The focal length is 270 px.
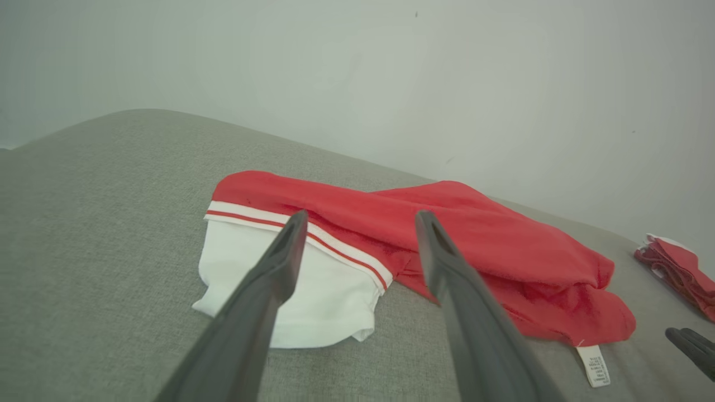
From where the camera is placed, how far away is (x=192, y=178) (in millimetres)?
289

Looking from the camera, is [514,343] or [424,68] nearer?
[514,343]

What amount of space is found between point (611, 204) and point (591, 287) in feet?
2.070

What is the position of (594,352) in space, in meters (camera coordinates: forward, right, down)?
(0.244, 0.224, 0.134)

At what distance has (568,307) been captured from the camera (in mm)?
261

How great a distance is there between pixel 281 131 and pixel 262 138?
0.203m

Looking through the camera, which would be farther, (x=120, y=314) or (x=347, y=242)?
(x=347, y=242)

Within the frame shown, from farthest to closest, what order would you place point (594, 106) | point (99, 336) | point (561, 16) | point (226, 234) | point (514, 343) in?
point (594, 106) > point (561, 16) > point (226, 234) > point (99, 336) > point (514, 343)

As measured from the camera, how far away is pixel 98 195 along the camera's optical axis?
23.7cm

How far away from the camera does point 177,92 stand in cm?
57.2

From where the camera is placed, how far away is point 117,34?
513 millimetres

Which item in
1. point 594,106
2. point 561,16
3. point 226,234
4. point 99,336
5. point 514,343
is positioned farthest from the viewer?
point 594,106

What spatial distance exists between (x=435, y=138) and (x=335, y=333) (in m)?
0.537

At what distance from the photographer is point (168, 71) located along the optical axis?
55.1 cm

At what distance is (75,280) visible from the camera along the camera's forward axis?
0.571 feet

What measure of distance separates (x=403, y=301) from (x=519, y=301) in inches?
4.48

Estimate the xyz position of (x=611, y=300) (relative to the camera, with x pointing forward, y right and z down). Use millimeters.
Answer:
(267, 262, 91)

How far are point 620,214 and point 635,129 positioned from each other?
247 mm

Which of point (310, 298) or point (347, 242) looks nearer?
point (310, 298)

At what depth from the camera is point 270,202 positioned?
0.800 ft

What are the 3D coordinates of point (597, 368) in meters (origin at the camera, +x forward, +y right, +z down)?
(0.234, 0.219, 0.144)

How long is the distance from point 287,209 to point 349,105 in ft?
1.344

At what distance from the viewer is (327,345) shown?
0.600ft
